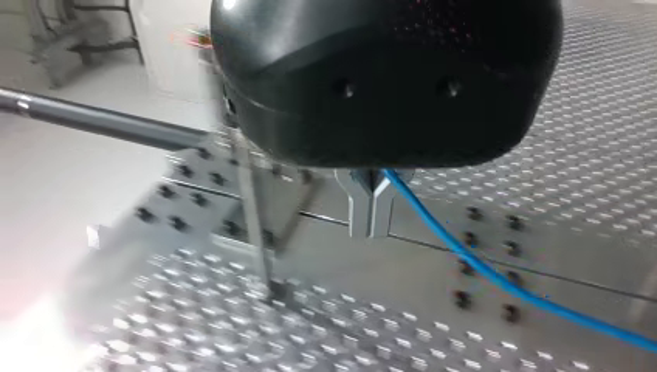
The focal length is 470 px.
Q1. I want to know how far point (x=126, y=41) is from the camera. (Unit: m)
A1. 2.076 m

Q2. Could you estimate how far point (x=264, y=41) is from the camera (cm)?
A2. 7.7 cm

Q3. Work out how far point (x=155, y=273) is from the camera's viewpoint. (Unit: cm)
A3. 32.3 cm

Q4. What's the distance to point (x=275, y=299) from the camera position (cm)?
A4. 30.7 cm

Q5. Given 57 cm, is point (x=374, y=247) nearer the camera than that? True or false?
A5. true

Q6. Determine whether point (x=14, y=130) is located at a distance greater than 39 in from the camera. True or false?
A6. true

